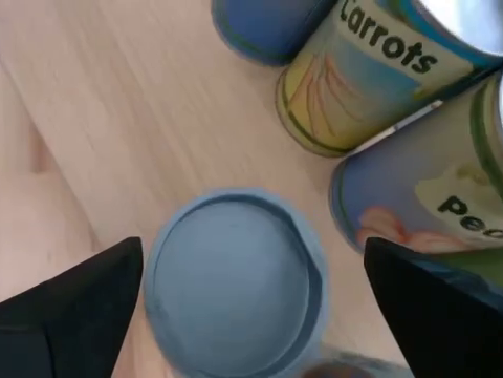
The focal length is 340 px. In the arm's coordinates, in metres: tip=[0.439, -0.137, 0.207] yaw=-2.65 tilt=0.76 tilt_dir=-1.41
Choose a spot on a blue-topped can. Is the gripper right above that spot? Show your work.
Blue-topped can: pixel (235, 282)
Where the gripper would land: (249, 253)
Gap right in the picture ≈ -0.004 m
Gap up in the picture ≈ -0.010 m
Picture right, in the arm's axes = (cos(yaw), sin(yaw)) = (cos(-2.65), sin(-2.65)) = (-0.882, -0.472)
Picture up, in the arm's axes = (-sin(yaw), cos(yaw)) = (0.472, -0.882)
Move = gap right × picture right + gap up × picture up = -0.004 × (-0.882, -0.472) + (-0.010) × (0.472, -0.882) = (-0.001, 0.011) m
Target = tip + move = (0.439, -0.137) + (-0.001, 0.011) = (0.438, -0.126) m
Distance to move = √((-0.001)² + 0.011²) = 0.011 m
Lined up (within 0.02 m)? 0.011 < 0.02, so yes
